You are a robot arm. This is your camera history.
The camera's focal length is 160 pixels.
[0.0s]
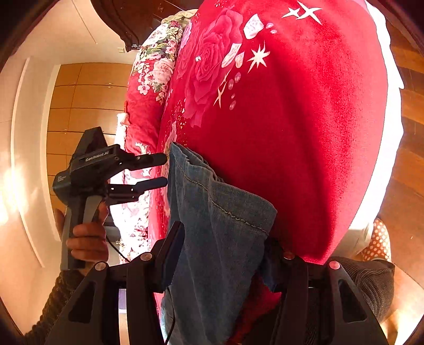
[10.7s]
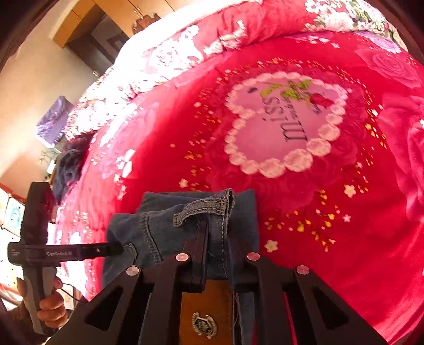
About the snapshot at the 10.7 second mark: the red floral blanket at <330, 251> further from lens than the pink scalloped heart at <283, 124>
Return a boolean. False
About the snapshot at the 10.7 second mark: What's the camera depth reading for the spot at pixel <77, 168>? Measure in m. 0.59 m
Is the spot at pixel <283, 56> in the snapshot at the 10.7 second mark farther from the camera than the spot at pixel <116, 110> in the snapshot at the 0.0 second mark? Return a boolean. False
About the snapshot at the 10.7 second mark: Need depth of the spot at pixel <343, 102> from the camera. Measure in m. 0.17 m
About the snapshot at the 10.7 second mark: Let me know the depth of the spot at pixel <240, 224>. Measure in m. 0.15 m
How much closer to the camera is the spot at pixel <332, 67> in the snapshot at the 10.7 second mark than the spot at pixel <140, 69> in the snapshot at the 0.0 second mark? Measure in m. 0.34 m
